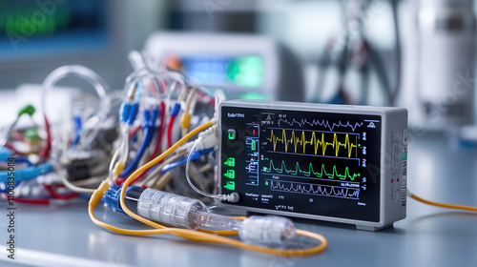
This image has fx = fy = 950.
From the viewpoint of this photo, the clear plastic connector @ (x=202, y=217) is 774 millimeters away.
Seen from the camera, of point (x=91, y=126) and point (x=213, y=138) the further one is point (x=91, y=126).
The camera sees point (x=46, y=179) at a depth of 896 millimeters.
